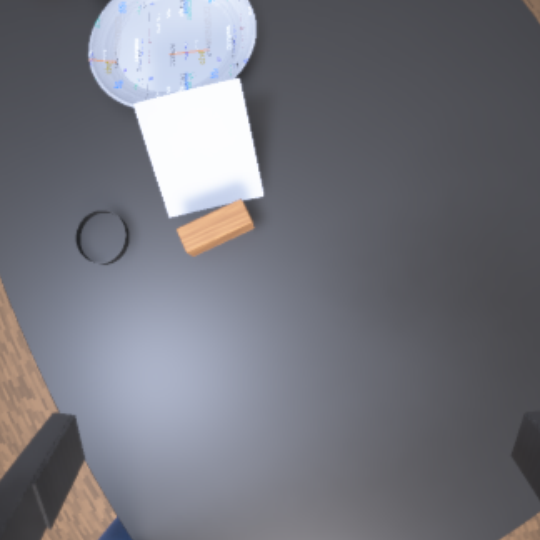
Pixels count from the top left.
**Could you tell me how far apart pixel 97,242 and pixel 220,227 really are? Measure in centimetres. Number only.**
15

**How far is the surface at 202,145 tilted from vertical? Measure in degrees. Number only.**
47

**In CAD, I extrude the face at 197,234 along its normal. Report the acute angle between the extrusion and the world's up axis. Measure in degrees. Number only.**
1

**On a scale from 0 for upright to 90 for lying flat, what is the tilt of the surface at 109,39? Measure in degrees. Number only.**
62

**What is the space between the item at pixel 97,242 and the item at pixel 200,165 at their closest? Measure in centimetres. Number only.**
5

